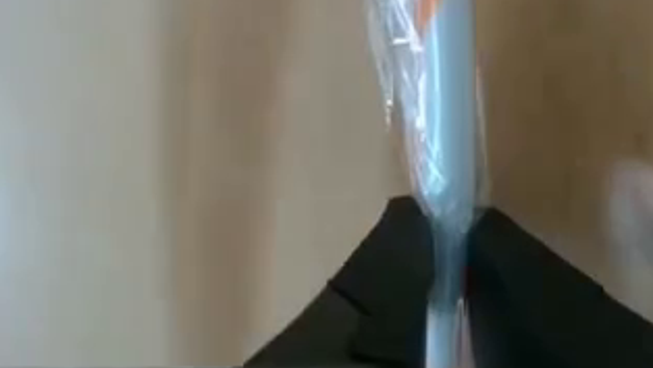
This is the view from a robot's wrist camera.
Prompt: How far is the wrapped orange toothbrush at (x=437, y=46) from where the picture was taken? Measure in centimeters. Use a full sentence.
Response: From the viewpoint of this photo, the wrapped orange toothbrush at (x=437, y=46) is 10.4 cm away.

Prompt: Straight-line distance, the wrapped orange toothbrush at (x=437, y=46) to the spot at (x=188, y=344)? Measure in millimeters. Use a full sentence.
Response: The distance separating the wrapped orange toothbrush at (x=437, y=46) and the spot at (x=188, y=344) is roughly 79 mm.

